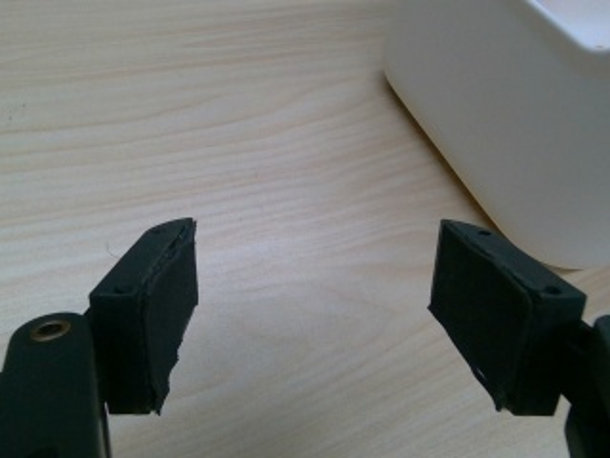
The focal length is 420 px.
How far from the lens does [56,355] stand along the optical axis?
5.9 centimetres

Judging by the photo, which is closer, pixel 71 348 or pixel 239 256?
pixel 71 348

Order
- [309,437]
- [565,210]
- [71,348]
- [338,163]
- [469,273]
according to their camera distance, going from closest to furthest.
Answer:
[71,348]
[469,273]
[309,437]
[565,210]
[338,163]

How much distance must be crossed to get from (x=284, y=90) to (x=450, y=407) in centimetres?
17.6

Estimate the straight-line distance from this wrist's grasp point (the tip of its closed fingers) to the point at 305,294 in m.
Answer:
0.057

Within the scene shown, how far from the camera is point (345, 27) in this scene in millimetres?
280

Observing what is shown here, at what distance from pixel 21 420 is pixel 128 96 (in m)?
0.196

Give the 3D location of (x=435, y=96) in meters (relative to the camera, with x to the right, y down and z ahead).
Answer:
(0.063, -0.064, 0.203)

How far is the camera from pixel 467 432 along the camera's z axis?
14.9 centimetres

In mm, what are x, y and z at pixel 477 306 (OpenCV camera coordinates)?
(35, 16, 86)

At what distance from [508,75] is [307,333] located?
126 millimetres

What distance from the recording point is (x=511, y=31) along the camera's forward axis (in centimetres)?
15.6

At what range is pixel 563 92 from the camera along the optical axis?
0.475ft

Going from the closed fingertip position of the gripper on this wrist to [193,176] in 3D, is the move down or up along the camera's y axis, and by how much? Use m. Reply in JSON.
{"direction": "up", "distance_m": 0.032}

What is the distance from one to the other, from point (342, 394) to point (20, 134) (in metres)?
0.183

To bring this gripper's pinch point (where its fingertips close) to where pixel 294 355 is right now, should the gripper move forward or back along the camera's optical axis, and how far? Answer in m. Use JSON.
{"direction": "forward", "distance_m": 0.039}

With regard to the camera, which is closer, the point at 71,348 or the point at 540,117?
the point at 71,348

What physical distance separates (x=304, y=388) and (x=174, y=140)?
0.425ft

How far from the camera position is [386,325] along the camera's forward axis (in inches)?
6.54

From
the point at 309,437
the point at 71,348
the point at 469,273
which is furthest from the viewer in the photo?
the point at 309,437

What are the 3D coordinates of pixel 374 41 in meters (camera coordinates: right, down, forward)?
(0.046, -0.124, 0.276)

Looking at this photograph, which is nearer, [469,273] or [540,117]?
[469,273]

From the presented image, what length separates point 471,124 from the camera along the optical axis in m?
0.187

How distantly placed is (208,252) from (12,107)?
0.414ft

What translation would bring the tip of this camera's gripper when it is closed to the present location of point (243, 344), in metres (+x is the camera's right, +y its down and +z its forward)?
(-0.026, 0.035, 0.038)

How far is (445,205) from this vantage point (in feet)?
0.678

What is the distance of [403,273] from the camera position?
181 mm
